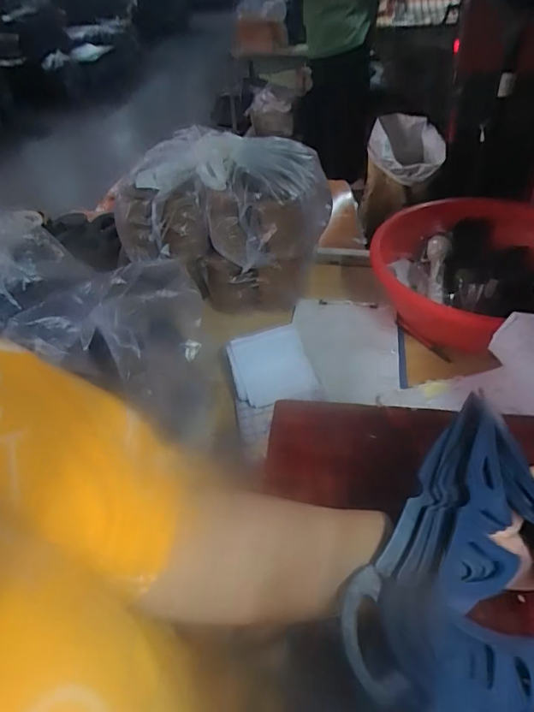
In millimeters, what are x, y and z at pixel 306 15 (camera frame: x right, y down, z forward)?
(187, -1601, 2244)

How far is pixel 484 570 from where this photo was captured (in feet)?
0.97

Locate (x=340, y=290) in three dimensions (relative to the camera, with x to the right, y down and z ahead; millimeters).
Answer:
(157, -140, 1021)

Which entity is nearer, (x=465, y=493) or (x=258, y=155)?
(x=465, y=493)

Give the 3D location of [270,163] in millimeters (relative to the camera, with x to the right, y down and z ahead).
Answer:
(7, -349, 866)

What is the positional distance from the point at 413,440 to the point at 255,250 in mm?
560

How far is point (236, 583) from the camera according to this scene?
28.6 centimetres

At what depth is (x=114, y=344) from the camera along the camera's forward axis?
59.9cm

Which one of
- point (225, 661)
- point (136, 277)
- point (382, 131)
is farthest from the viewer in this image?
point (382, 131)

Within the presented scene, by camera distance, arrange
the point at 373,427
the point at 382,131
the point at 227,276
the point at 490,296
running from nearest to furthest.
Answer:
the point at 373,427, the point at 490,296, the point at 227,276, the point at 382,131

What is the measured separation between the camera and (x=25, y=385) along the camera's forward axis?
249 millimetres

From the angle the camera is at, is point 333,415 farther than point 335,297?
No

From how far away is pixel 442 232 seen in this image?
1004 millimetres

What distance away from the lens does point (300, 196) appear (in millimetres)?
880

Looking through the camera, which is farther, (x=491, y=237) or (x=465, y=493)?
(x=491, y=237)

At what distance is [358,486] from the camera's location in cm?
40.9

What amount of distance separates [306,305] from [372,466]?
1.904 ft

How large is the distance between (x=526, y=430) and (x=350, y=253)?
2.422 ft

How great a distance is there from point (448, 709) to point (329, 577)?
0.288ft

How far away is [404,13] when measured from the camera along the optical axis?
2.02 metres

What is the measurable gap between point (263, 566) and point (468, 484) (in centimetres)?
13.6

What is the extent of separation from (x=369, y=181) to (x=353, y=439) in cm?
211.4

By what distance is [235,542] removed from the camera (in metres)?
0.29
